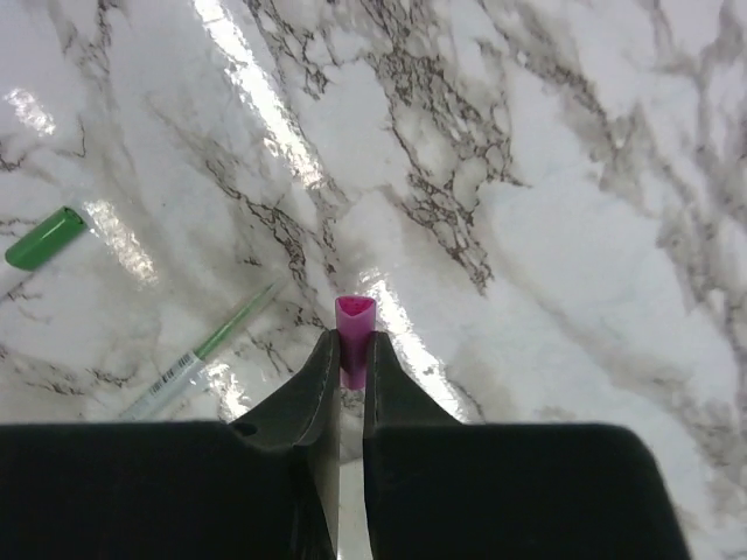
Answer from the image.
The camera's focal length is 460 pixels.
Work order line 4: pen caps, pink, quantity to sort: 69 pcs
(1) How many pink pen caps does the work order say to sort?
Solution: 69 pcs
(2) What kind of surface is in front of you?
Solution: It is a glossy white surface with a grey-brown marble pattern.
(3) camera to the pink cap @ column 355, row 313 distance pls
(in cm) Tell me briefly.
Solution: The pink cap @ column 355, row 313 lies at roughly 14.0 cm from the camera.
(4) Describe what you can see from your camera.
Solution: Two dark gripper fingers are pinching a small pink cap above a shiny, marble-patterned surface. To the left lie a green cap and a slim, clear pen-like item with a green section. Bright reflections of lights streak across the surface.
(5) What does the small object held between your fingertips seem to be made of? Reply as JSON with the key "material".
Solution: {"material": "plastic"}
